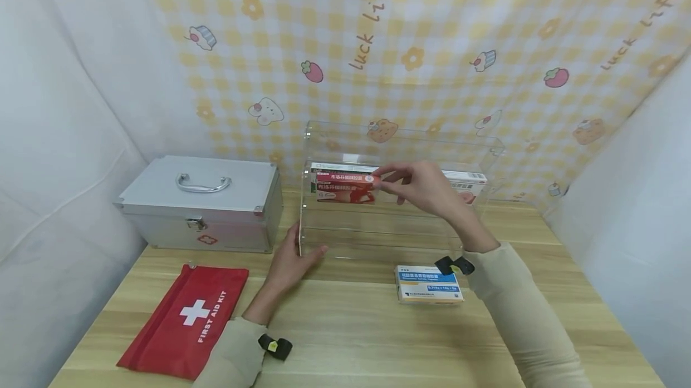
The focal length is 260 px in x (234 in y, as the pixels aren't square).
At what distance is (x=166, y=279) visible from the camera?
49.5 cm

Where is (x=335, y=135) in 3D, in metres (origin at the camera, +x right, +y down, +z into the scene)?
(-0.022, -0.149, 0.588)

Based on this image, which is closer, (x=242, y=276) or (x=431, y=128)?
(x=242, y=276)

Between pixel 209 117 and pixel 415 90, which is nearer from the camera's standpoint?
pixel 415 90

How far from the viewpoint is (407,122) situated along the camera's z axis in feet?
1.790

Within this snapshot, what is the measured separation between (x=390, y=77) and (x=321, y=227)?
1.311 feet

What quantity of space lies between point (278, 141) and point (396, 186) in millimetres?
354

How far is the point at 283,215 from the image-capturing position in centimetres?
66.3

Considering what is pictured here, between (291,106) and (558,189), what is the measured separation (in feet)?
2.383

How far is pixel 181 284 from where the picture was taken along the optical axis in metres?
0.486

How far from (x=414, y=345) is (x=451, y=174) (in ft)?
1.165

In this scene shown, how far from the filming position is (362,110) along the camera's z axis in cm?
52.7

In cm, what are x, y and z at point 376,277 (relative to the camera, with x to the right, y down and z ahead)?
(6.7, 19.8, 55.7)

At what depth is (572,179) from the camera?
25.15 inches

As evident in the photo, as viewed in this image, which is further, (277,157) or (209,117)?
(277,157)

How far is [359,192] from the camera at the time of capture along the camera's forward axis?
0.458m

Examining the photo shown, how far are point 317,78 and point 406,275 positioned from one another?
472 mm

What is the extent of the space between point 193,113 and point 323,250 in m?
0.432

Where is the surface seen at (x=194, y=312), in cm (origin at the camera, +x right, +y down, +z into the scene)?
(-25.5, 22.4, 44.3)

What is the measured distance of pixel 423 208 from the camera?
14.52 inches

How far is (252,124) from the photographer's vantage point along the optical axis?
0.587m
